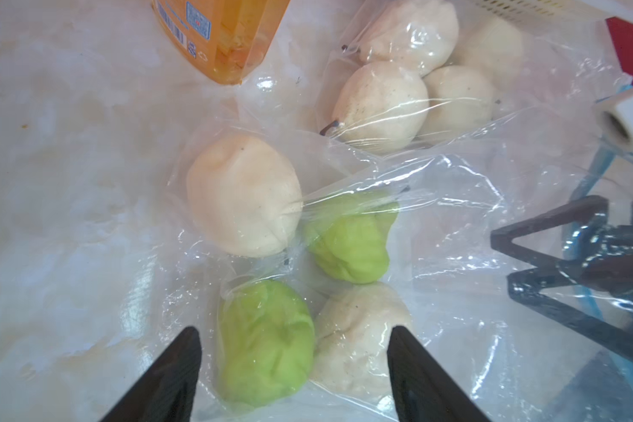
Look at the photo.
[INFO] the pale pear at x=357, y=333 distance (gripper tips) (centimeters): 11.4
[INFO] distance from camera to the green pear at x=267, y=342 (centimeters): 16.9
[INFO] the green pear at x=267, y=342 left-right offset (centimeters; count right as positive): -1.7
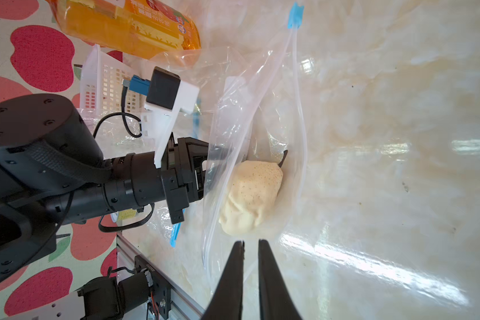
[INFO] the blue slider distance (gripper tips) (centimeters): 22.7
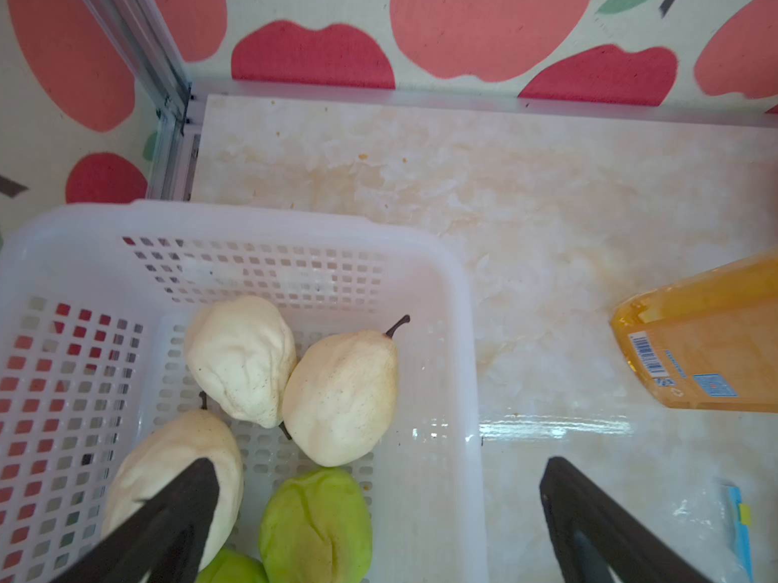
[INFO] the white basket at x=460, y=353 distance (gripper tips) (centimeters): 10.7
